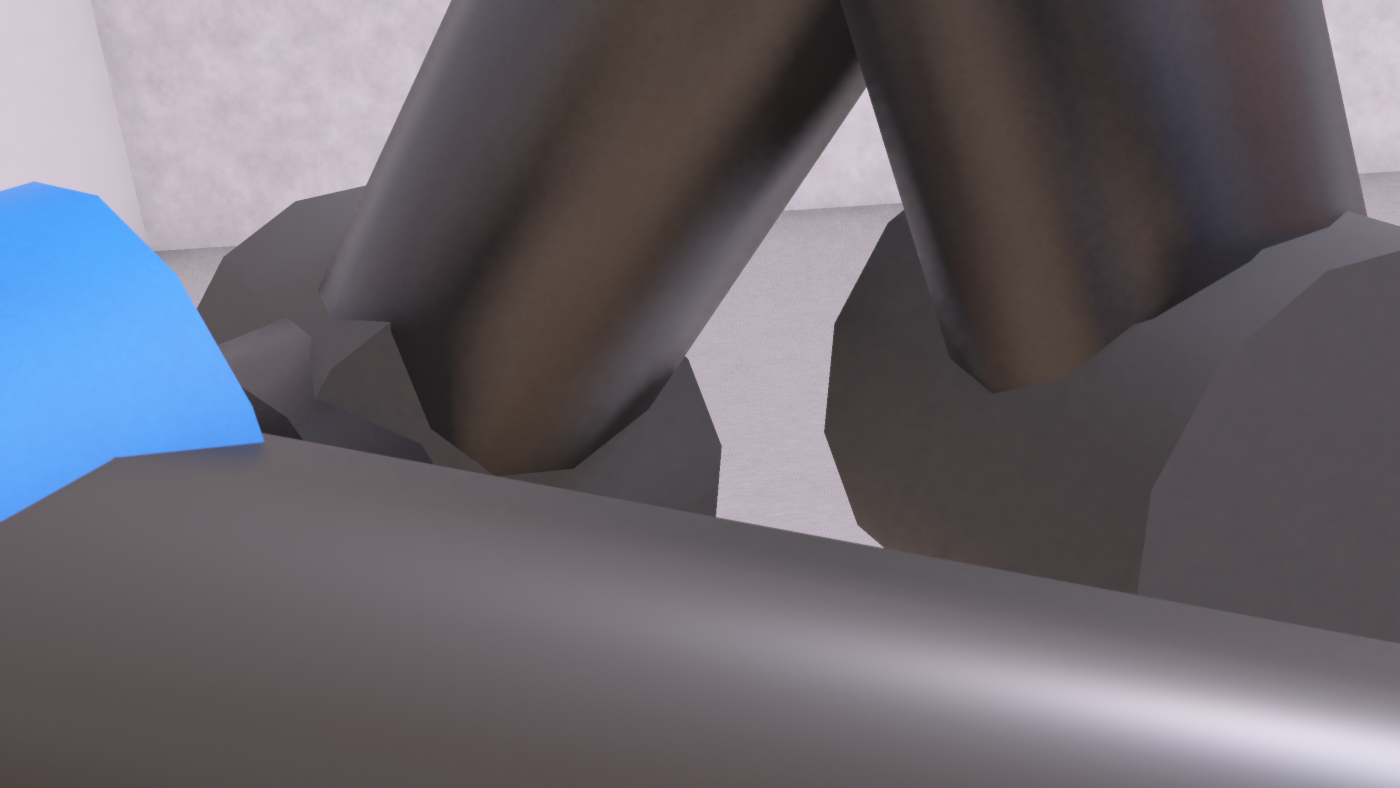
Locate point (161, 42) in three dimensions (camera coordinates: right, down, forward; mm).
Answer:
(-1090, -711, 4380)

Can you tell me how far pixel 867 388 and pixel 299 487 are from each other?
0.21 metres

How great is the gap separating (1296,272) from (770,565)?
6.13 inches

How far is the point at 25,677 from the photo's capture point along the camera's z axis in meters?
0.19

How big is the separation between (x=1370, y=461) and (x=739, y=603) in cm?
17.4

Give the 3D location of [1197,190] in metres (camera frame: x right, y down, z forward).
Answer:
(0.077, -0.031, 0.333)

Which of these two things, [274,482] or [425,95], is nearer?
[274,482]

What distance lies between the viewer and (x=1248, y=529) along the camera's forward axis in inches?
13.13

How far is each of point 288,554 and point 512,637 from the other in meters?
0.02

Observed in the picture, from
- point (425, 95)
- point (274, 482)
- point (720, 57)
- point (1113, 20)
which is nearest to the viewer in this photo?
point (274, 482)

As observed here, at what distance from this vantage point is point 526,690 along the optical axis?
0.19 meters

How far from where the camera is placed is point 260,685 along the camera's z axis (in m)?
0.19

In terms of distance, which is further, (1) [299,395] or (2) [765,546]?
(1) [299,395]

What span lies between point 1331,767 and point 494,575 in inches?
3.03

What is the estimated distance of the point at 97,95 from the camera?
4397mm

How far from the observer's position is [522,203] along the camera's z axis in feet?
1.29

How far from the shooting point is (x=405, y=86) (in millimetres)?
4281

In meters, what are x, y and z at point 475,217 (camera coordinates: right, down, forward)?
(-0.042, -0.033, 0.401)

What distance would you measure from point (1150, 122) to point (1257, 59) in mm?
20

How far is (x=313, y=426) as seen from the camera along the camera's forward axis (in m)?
0.42

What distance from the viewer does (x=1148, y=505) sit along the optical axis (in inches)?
12.78

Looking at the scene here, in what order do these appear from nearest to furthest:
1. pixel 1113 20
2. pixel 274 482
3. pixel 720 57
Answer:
pixel 274 482 → pixel 1113 20 → pixel 720 57
